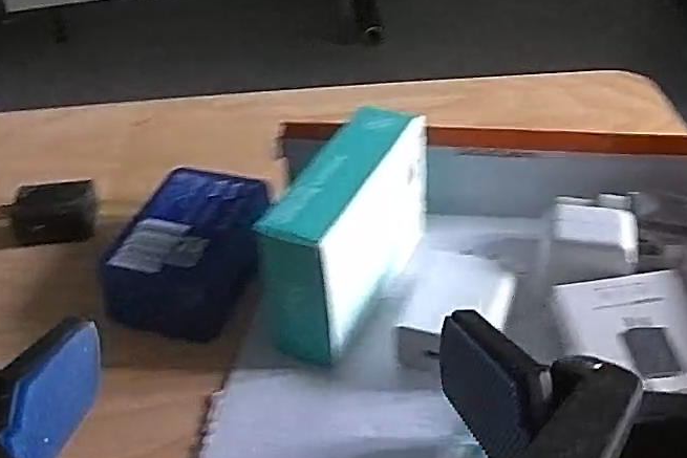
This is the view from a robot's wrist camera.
approx. length of the teal carton at (x=353, y=218) ... 4.4 inches
true distance the blue case at (x=178, y=269) to the white charger box at (x=639, y=322) ... 7.6 inches
nearer of the white charger box at (x=639, y=322) and the blue case at (x=178, y=269) ... the white charger box
